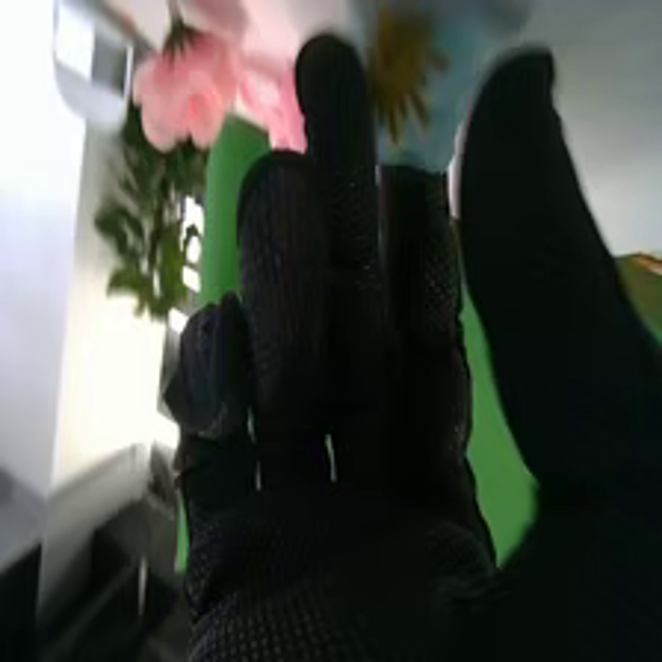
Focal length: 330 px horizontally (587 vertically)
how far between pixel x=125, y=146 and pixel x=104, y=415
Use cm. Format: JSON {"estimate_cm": 118}
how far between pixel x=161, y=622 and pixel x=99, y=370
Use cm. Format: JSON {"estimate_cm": 112}
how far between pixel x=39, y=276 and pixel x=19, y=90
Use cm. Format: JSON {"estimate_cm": 66}
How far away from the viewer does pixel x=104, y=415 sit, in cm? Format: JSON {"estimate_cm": 258}
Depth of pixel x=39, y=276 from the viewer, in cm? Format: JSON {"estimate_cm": 218}
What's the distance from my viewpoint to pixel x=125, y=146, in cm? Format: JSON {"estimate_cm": 228}
